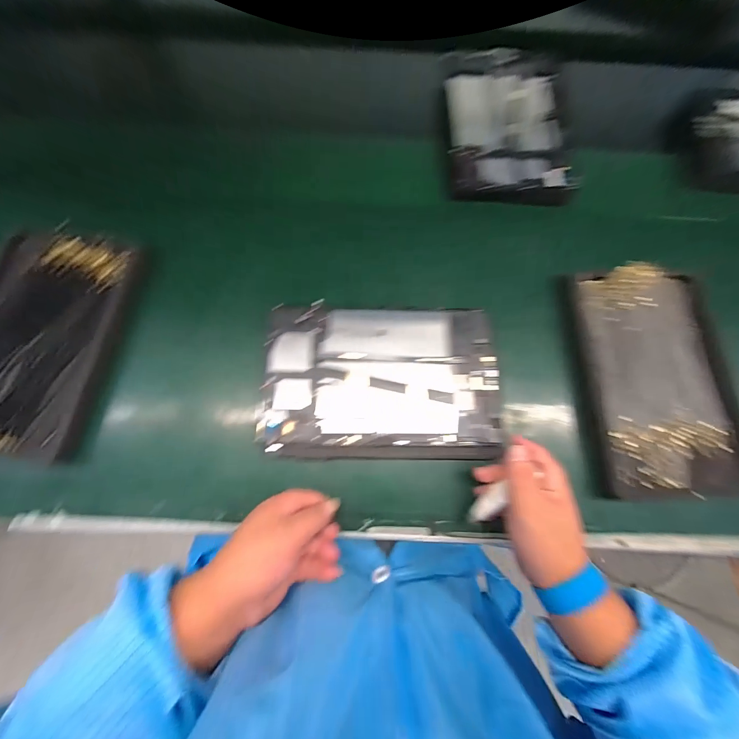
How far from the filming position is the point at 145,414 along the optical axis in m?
0.332

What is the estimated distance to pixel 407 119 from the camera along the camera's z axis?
537mm

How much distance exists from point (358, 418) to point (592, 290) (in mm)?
299

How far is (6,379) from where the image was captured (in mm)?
322

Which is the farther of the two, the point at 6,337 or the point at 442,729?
the point at 6,337

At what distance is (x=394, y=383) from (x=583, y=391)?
21.2 centimetres

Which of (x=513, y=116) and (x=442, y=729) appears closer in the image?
(x=442, y=729)

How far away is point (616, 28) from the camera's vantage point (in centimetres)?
89.9

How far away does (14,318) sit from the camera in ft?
1.116

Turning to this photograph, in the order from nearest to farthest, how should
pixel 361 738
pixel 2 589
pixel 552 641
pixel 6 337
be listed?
pixel 361 738, pixel 552 641, pixel 6 337, pixel 2 589

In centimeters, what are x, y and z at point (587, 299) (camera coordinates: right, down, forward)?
(24.8, -8.0, 36.7)

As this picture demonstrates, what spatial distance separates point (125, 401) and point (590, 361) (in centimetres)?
49.6

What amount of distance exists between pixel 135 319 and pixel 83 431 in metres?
0.123

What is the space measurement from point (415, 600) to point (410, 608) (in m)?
0.014

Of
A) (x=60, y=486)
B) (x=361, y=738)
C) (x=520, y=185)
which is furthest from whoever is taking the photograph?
(x=520, y=185)

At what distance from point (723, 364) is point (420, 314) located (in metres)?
0.325

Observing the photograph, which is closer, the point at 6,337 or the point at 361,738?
the point at 361,738

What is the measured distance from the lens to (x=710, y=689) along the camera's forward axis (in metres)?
0.194

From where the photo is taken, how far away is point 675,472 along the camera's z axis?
321mm

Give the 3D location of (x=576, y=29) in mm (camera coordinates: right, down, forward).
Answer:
(606, -994, 945)

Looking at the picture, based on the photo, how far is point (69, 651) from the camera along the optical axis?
0.196 meters

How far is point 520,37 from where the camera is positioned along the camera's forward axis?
3.288 feet

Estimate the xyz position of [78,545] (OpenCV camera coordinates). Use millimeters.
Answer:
(-839, 505, 930)
